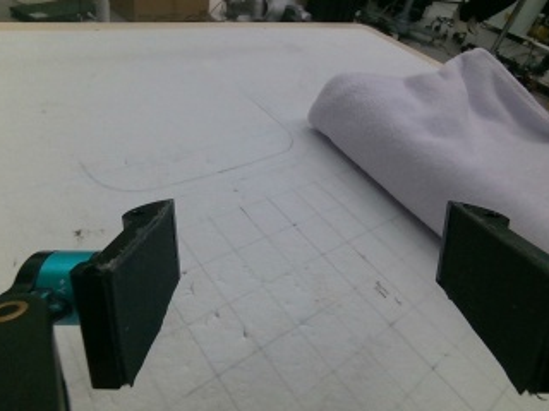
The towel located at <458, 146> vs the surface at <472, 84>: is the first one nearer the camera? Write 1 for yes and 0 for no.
1
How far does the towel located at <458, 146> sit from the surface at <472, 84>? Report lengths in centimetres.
The actual distance between the surface at <472, 84> and the towel located at <458, 146> is close to 9.5 cm.
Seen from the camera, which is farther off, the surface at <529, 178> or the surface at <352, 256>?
Given the surface at <529, 178> and the surface at <352, 256>, the farther one from the lens is the surface at <529, 178>.
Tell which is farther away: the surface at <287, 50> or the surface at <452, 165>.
Between the surface at <287, 50> and the surface at <452, 165>, the one lying at greater depth is the surface at <287, 50>.
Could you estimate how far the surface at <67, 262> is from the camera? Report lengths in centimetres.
From the viewpoint of this photo, the surface at <67, 262> is 7.3 cm away.
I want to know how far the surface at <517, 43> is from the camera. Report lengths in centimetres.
The surface at <517, 43> is at a depth of 366.5 cm.
